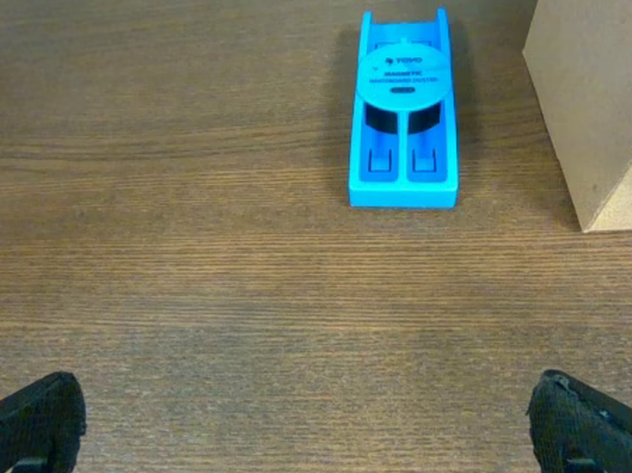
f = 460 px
Q: Planning a pinch grasp: is the smooth blue plastic case narrower than the 10cm finger gap?
A: yes
Q: What's the z-distance of the smooth blue plastic case from the camera?
A: roughly 22.3cm
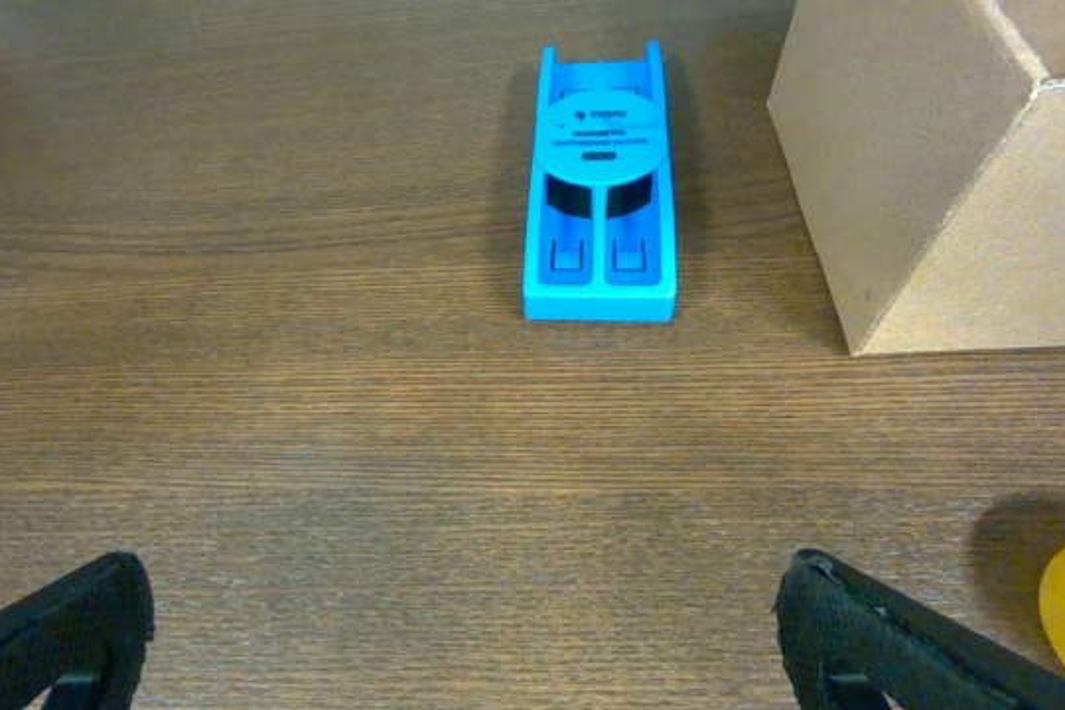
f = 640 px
Q: What's the z-distance of the smooth blue plastic case from the camera?
A: roughly 22.5cm
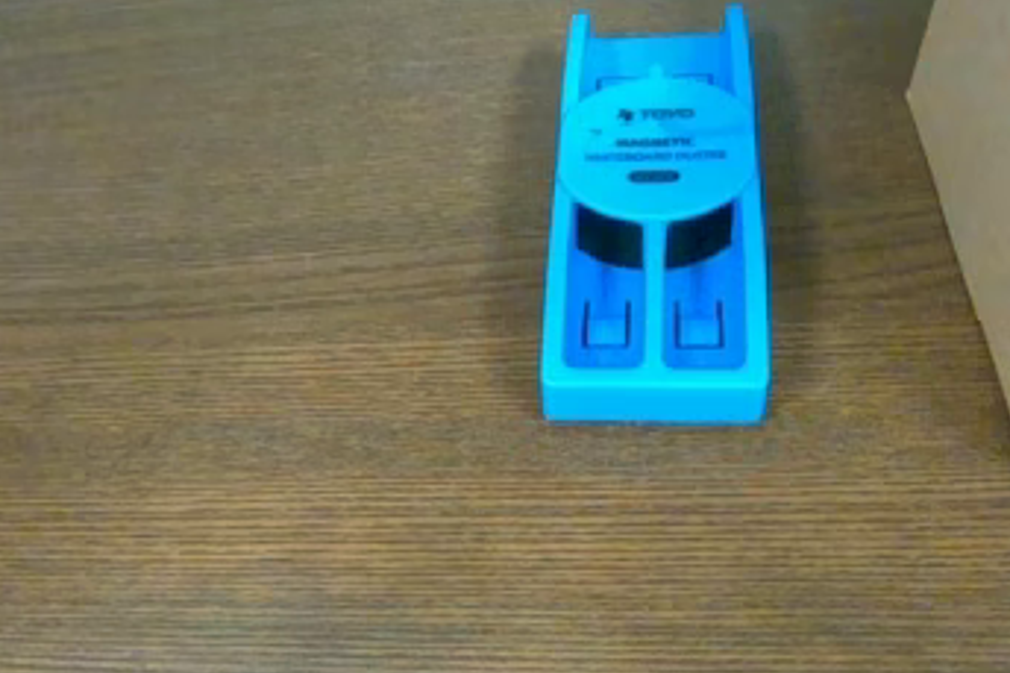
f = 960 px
Q: What's the z-distance of the smooth blue plastic case from the camera?
A: roughly 22.6cm
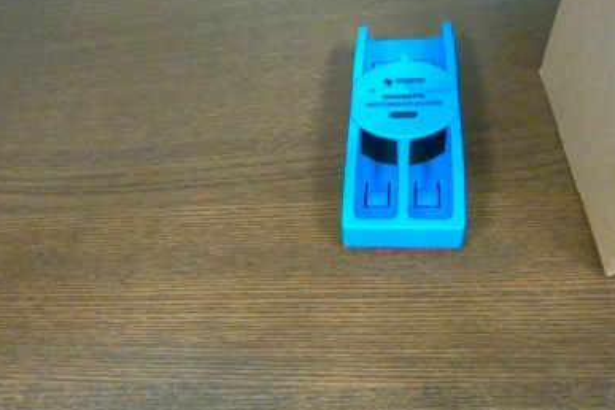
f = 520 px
Q: What's the z-distance of the smooth blue plastic case from the camera?
A: roughly 22.8cm
